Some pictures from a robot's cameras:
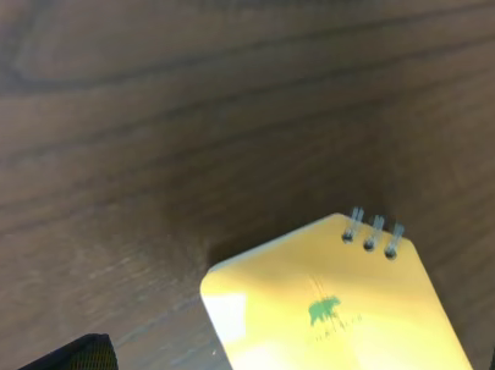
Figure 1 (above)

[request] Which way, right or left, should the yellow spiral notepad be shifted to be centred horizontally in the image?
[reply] left
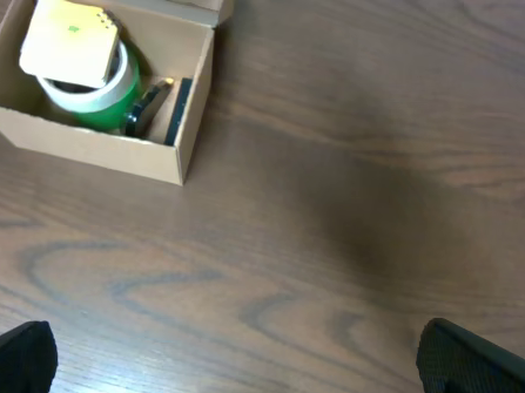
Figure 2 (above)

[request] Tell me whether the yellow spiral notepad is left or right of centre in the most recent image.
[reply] left
